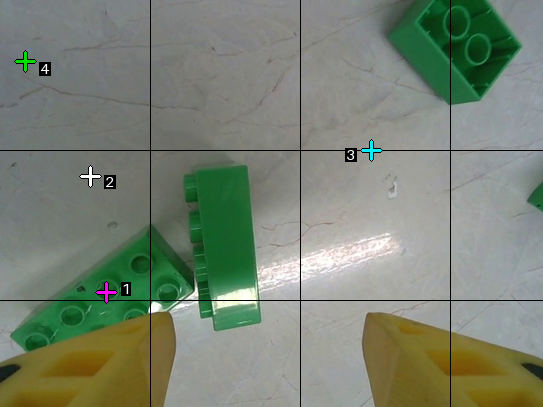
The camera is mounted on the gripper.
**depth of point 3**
16.6 cm

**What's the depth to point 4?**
12.7 cm

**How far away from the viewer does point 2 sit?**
13.9 cm

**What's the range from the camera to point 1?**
12.9 cm

